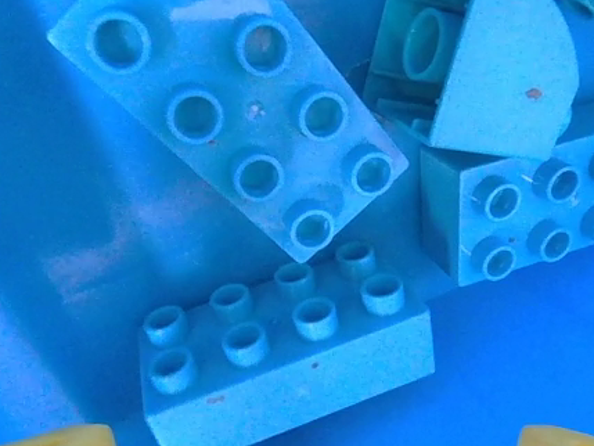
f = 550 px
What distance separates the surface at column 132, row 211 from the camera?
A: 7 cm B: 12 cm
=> B
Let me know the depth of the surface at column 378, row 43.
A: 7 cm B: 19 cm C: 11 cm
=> C
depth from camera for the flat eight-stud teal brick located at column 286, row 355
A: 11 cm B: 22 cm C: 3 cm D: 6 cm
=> A
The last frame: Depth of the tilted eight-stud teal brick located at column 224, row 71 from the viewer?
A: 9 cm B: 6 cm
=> A
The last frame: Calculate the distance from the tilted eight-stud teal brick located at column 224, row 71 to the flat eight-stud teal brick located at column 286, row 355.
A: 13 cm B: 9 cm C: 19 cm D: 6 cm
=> D
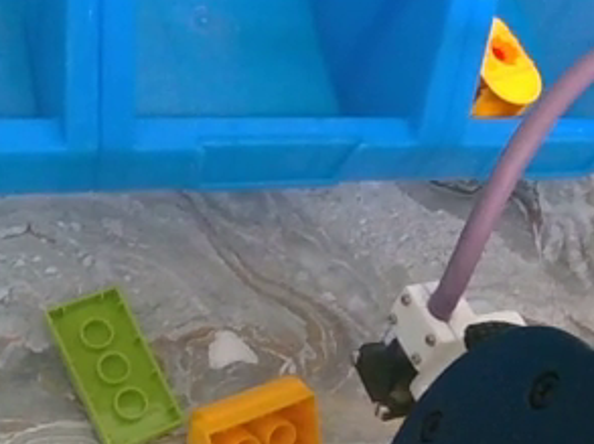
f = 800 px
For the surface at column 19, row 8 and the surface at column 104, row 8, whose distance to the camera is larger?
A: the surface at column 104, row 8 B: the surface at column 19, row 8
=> B
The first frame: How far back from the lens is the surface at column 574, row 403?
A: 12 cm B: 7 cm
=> A
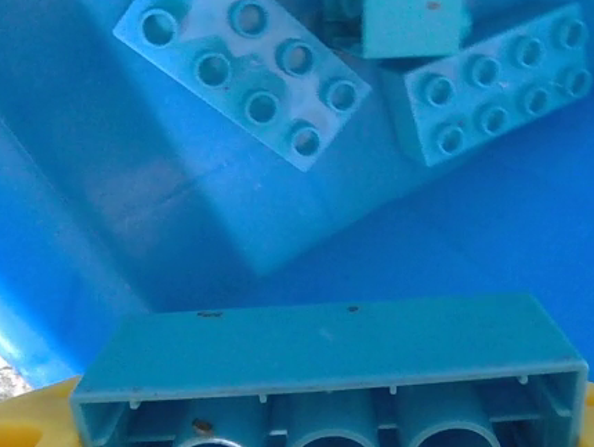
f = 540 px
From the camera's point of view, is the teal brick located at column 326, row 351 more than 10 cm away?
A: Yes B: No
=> B
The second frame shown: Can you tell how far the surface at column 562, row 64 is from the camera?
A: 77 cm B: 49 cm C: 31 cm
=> B
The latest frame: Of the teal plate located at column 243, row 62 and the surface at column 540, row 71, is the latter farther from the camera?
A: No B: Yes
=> B
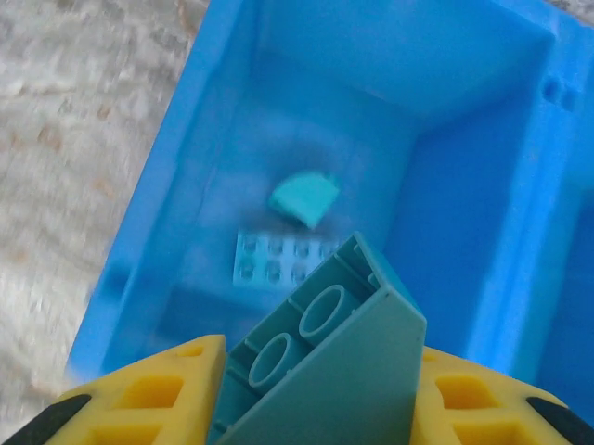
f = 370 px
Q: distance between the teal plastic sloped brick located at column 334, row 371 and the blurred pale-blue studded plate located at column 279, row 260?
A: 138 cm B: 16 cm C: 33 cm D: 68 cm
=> B
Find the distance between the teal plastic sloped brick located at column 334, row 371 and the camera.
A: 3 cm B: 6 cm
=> B
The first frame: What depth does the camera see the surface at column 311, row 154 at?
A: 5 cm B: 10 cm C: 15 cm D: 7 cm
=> B
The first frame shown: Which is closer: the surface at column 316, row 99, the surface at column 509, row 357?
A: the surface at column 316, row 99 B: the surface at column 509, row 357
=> A
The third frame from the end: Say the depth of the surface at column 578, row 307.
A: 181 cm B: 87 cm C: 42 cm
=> C
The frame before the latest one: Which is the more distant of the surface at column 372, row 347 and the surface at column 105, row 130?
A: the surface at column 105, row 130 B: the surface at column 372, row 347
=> A
